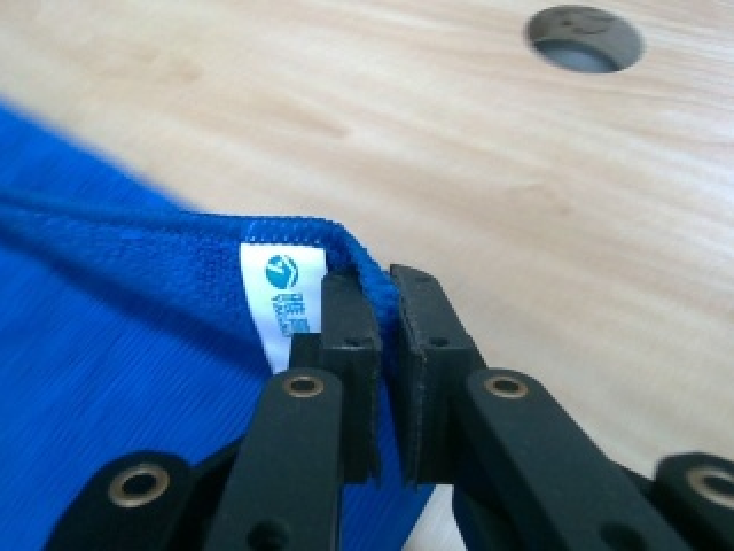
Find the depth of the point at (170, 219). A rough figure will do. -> Approximately 0.13 m.
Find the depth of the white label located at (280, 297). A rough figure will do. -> Approximately 0.12 m.
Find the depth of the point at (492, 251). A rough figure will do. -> Approximately 0.16 m.
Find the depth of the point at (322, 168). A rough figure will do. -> Approximately 0.18 m.
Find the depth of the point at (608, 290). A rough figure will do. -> Approximately 0.16 m.
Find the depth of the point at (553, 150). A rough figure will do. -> Approximately 0.19 m.
